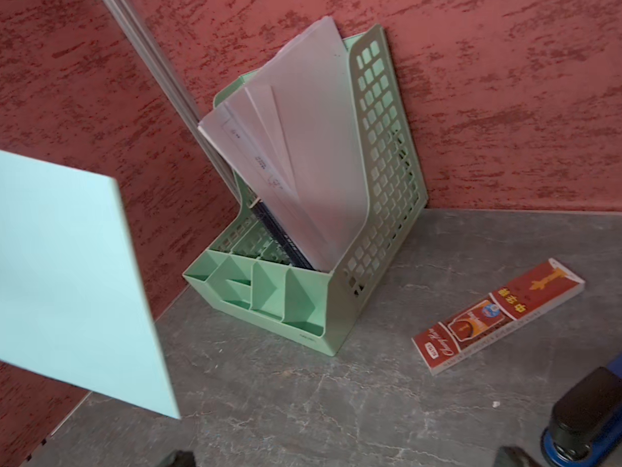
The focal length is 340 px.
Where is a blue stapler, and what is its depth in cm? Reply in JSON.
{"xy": [600, 409], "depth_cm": 25.7}
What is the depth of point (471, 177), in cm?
54.6
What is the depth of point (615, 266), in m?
0.389
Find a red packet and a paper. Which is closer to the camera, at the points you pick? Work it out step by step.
Red packet: at (550, 284), depth ≈ 38.8 cm
Paper: at (24, 225), depth ≈ 13.5 cm
Comparison: 13.5 < 38.8
Answer: paper
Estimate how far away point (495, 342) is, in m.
0.388
